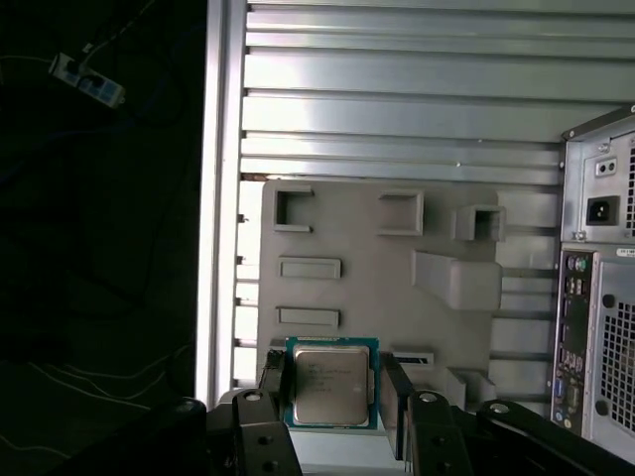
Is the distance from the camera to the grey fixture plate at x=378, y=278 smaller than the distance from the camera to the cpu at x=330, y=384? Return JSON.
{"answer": false}
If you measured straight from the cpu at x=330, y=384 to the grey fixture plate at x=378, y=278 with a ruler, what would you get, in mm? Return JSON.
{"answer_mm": 218}
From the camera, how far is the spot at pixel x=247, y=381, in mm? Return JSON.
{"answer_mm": 380}
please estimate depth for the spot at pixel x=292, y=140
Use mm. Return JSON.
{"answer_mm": 372}
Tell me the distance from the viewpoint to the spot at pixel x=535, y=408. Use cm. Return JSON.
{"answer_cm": 36.8}
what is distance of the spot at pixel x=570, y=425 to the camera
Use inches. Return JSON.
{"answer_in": 13.0}
